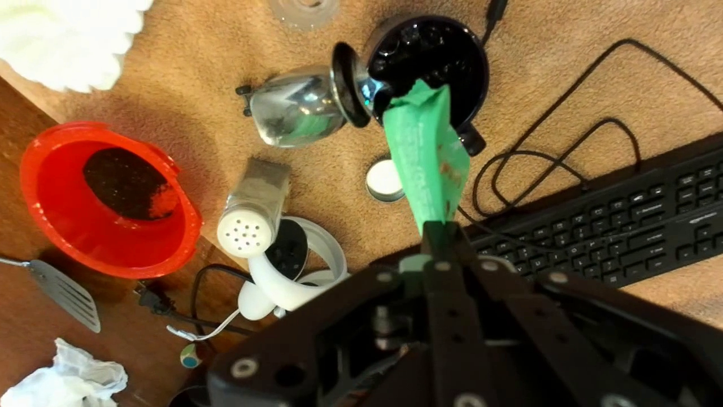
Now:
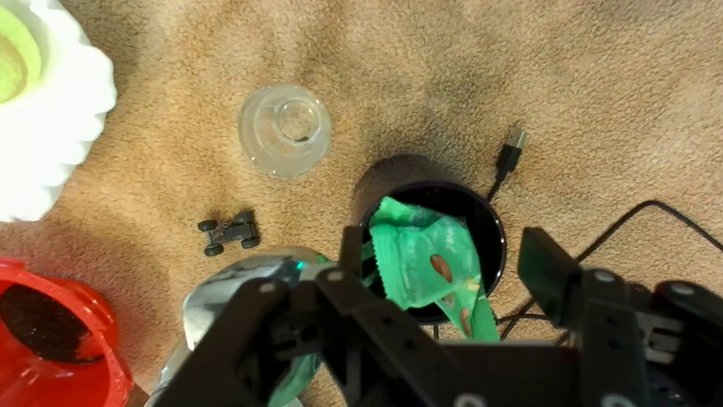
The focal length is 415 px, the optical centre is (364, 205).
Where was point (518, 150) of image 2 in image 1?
[505, 0]
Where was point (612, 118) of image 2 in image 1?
out of view
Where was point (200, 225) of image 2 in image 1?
[237, 89]
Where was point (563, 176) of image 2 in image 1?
[547, 22]
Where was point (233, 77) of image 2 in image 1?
out of view
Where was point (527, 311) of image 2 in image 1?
[518, 148]
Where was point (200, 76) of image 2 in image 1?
out of view
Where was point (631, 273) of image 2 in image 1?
[607, 110]
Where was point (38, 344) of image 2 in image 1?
[119, 205]
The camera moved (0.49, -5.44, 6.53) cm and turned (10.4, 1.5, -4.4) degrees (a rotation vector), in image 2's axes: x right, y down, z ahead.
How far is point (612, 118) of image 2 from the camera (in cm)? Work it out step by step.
Same point in image 1: out of view, so can't triangulate
Depth ≈ 29.6 cm
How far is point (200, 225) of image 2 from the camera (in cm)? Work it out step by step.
Same point in image 1: (237, 89)
Lens distortion: small
Corrected for the turn = (237, 89) rotated by (-10.4, -1.5, 4.4) degrees = (236, 157)
Parallax in y = 157 - 225 = -68 px
Pixels from centre = 157 - 205 = -48 px
Depth = (focal length * move down - pixels from centre * move ahead) / parallax = (415 * (-5.44) - (-48) * 6.53) / (-68) = (-2257.6 - (-313.44)) / (-68) = -1944.16 / (-68) = 28.6 cm
